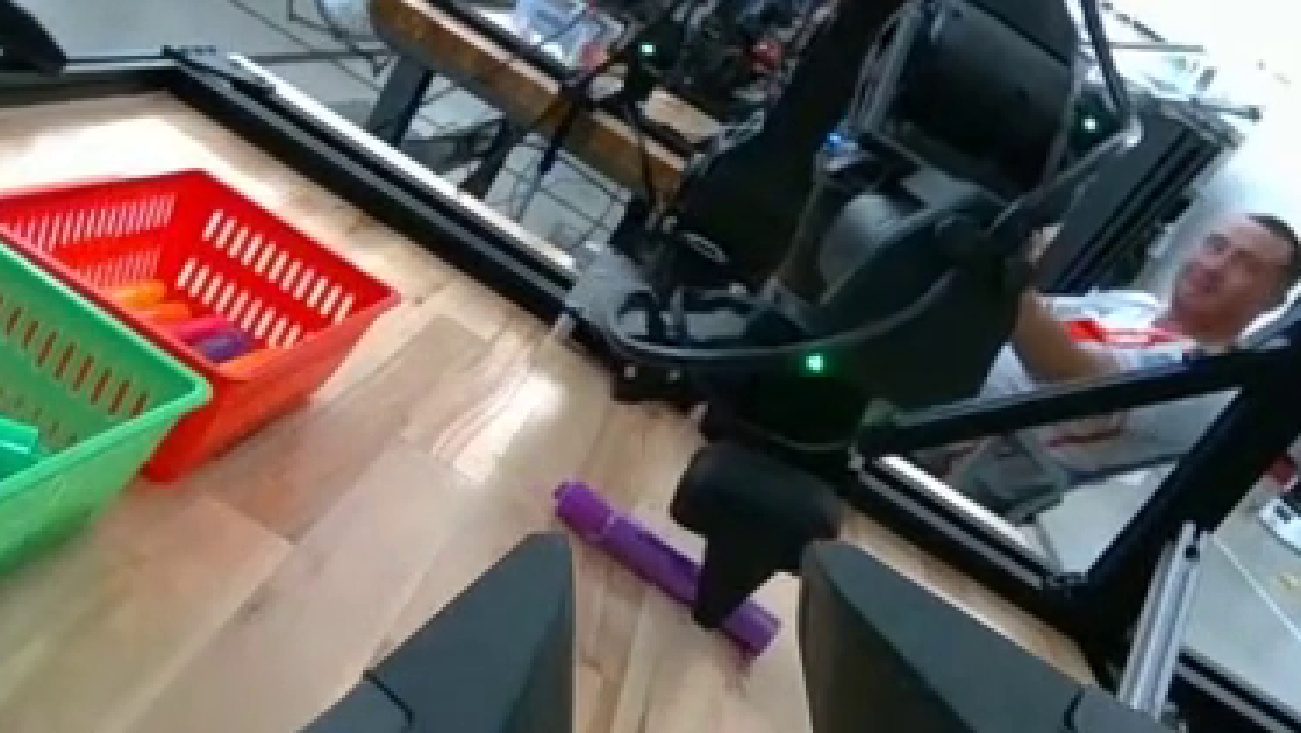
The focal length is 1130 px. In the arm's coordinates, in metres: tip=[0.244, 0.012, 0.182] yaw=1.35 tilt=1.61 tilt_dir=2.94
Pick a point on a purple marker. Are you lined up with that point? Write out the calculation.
Purple marker: at (591, 518)
Where the gripper would land if lowered straight down: below the image
Gap right in the image ≈ 0.066 m
Gap up in the image ≈ 0.385 m
Image right, in the arm's axes = (cos(yaw), sin(yaw)) = (cos(1.35), sin(1.35)) = (0.219, 0.976)
Image up, in the arm's axes = (-sin(yaw), cos(yaw)) = (-0.976, 0.219)
Move = gap right × image right + gap up × image up = 0.066 × (0.219, 0.976) + 0.385 × (-0.976, 0.219) = (-0.361, 0.149) m
New position = tip + move = (0.244, 0.012) + (-0.361, 0.149) = (-0.117, 0.161) m
Length of the move = √((-0.361)² + 0.149²) = 0.391 m
Lined up (within 0.02 m)? 0.391 ≥ 0.02, so no
